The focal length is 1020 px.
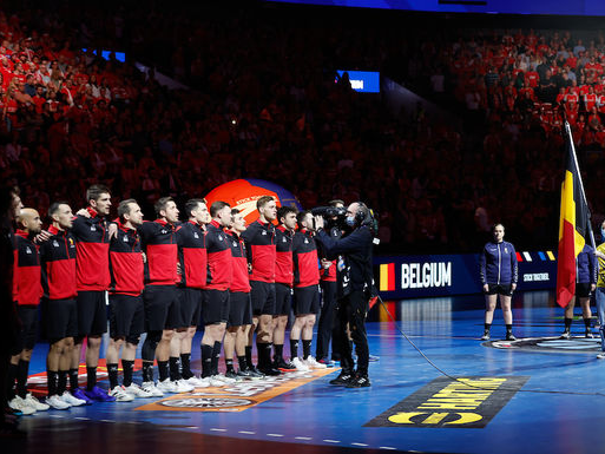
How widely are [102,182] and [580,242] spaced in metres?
11.8

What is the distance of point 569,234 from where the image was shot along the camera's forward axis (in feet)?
46.8

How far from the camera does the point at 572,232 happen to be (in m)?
14.2

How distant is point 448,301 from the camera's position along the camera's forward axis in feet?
87.1

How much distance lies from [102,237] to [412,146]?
20.6 m

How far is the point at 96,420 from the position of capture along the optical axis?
10297mm

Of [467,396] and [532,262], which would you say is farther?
[532,262]

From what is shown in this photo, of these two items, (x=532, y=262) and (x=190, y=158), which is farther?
(x=532, y=262)

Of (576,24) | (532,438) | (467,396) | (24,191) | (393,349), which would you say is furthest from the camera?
(576,24)

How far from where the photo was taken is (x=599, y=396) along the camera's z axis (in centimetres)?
1121

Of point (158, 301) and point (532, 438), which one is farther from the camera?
point (158, 301)

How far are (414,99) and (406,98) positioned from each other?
316 millimetres

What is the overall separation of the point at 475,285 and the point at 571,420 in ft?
64.2

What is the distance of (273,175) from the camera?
26682mm

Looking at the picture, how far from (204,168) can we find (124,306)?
1380 centimetres

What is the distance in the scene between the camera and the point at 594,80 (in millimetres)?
38578

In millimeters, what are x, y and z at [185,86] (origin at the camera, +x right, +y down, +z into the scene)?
(-3345, -4029, 29440)

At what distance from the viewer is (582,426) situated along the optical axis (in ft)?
31.0

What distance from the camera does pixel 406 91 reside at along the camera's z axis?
36.5 metres

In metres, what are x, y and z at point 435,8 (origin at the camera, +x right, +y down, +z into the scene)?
(4.96, -8.12, 37.70)

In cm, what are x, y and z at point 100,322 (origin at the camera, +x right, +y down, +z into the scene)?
(-224, 106, 1148)

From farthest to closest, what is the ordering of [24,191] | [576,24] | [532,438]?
[576,24] → [24,191] → [532,438]

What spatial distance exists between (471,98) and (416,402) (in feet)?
87.9
